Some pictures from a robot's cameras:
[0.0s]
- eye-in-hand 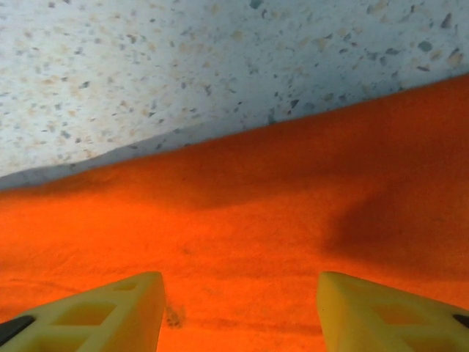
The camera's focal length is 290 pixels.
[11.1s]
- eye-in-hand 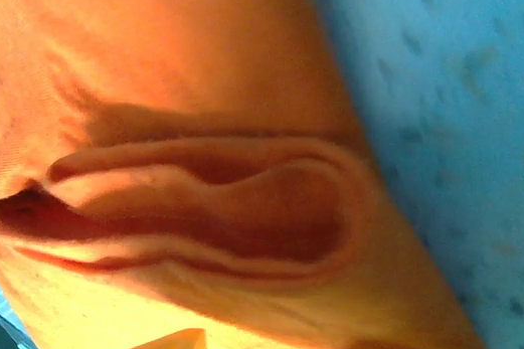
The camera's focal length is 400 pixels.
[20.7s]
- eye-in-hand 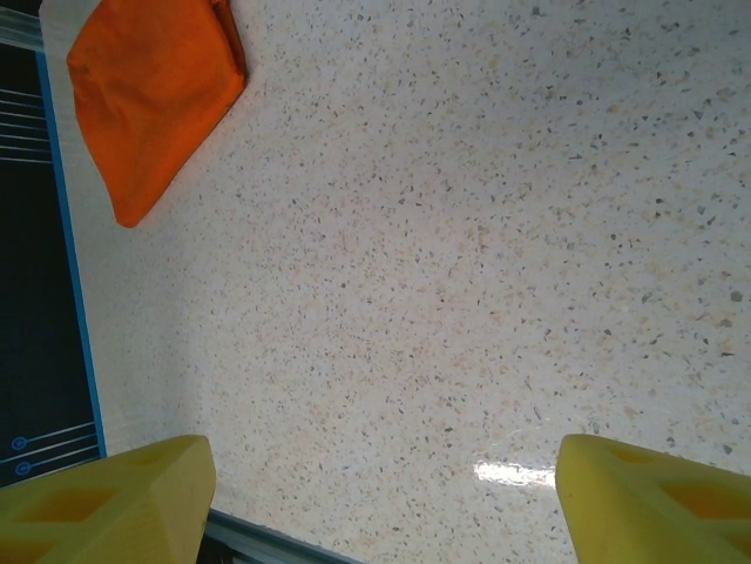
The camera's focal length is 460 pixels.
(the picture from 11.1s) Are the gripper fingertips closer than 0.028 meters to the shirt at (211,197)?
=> No.
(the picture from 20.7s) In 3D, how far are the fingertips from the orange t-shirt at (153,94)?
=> About 0.445 meters.
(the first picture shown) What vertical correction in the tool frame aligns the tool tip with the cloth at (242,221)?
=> 0.006 meters up.
